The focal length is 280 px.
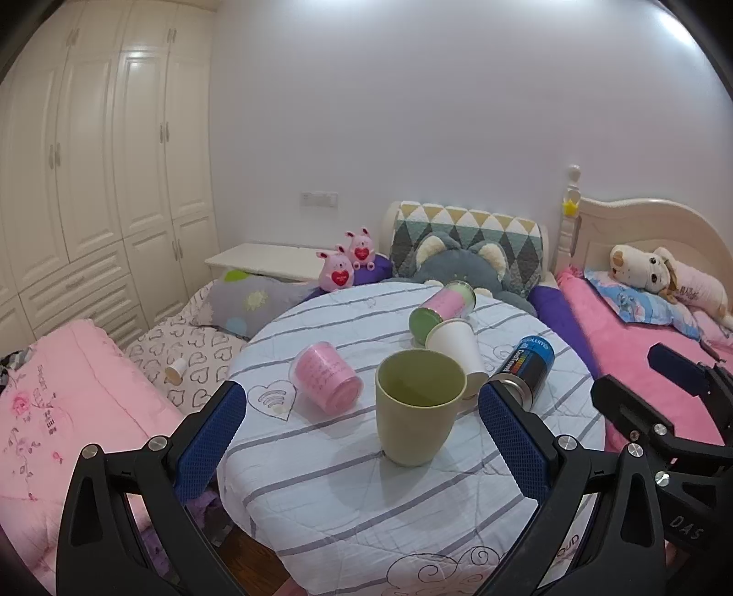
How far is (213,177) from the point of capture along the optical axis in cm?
167.7

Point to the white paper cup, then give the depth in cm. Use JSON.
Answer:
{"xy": [456, 346], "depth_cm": 33.0}

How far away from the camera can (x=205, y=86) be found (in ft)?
4.360

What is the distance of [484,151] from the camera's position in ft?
3.389

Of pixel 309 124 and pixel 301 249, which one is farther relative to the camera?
pixel 301 249

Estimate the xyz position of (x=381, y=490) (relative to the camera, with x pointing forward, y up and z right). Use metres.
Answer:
(0.216, -0.173, 0.019)

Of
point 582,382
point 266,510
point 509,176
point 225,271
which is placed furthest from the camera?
point 225,271

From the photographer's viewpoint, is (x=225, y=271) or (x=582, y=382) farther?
(x=225, y=271)

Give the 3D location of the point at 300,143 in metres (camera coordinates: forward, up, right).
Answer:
(1.349, 0.858, -0.326)

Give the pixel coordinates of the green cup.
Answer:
[418, 405]

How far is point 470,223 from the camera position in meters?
1.085

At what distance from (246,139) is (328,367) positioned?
172.4cm

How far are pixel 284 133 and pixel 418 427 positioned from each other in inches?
63.94

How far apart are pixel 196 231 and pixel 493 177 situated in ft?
6.071

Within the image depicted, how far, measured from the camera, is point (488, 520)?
17.3cm

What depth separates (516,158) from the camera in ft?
3.225

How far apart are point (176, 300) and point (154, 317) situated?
0.678 feet

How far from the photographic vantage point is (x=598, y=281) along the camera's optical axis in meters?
0.883

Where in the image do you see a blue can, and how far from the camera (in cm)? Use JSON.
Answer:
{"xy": [527, 367], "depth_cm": 27.6}

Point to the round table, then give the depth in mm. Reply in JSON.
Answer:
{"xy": [348, 500], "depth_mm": 206}

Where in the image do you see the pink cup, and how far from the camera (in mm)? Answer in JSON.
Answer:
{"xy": [326, 382], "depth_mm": 287}

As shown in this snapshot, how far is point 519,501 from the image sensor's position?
7.17 inches
